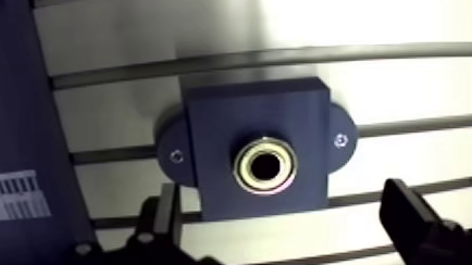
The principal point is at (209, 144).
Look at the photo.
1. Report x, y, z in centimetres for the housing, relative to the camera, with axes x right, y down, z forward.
(0.5, -0.1, 22.0)
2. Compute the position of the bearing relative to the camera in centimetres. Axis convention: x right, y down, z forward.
(3.0, 1.3, 22.5)
